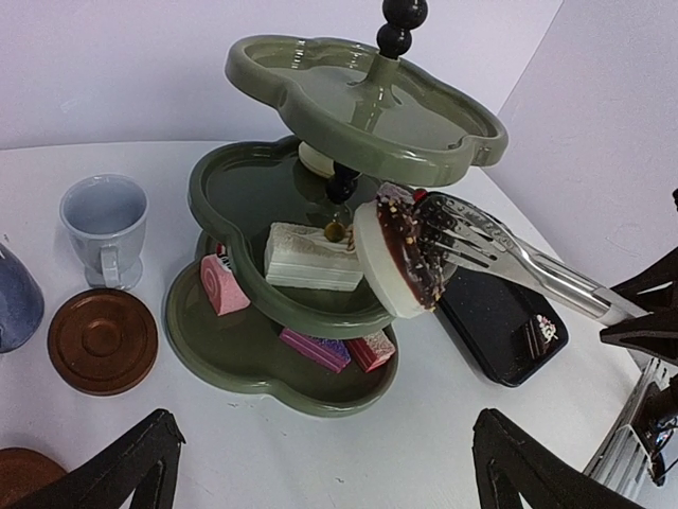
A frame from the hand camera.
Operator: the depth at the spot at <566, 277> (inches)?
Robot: Approx. 7.2 in
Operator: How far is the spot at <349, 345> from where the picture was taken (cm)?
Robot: Approx. 36.1 cm
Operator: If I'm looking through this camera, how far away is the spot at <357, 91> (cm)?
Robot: Approx. 22.8 cm
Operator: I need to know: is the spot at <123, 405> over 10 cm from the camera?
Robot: Yes
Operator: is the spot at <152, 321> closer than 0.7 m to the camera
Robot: Yes
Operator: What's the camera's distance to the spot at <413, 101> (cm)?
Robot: Approx. 26.4 cm
